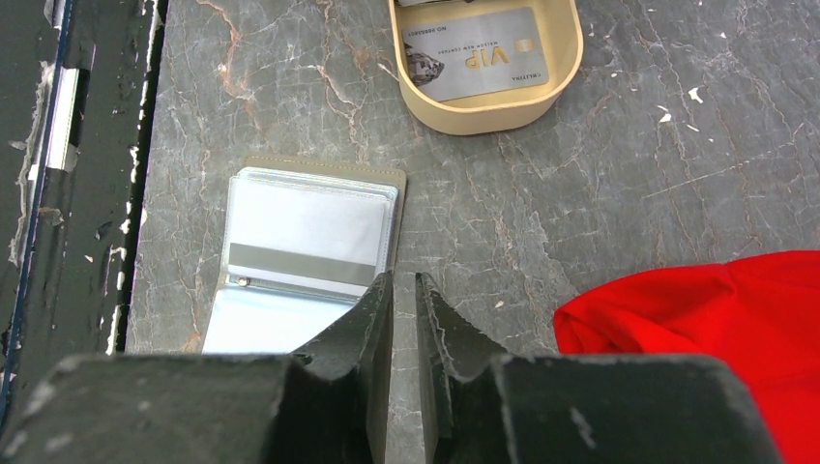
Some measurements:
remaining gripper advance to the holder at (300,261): 5.8 cm
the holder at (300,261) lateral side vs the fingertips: left
